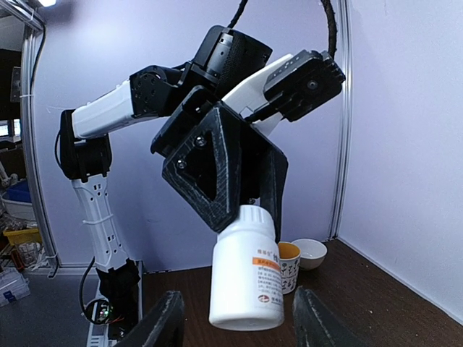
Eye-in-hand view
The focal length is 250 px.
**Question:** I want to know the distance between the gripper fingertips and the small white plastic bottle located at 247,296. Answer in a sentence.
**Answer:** Measured from the fingertips, the small white plastic bottle located at 247,296 is 8 millimeters away.

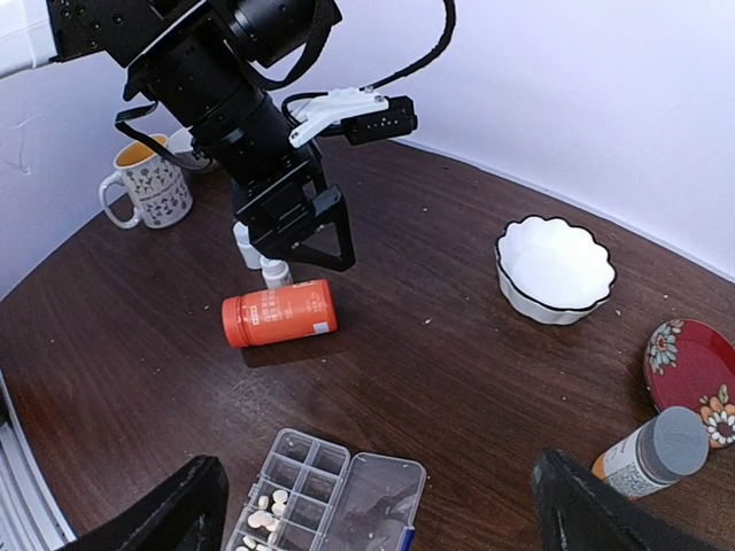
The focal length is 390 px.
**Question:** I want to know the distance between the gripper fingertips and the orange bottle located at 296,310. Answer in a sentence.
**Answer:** Measured from the fingertips, the orange bottle located at 296,310 is 278 millimeters away.

